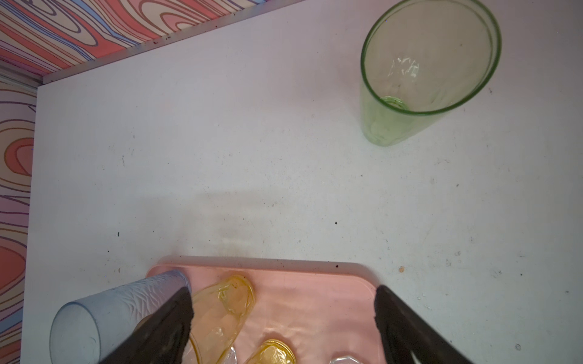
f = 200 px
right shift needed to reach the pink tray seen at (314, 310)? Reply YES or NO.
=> YES
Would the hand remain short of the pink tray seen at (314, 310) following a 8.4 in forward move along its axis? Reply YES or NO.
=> NO
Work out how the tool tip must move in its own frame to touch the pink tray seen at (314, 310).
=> right by 1.8 in, down by 7.4 in, forward by 4.6 in
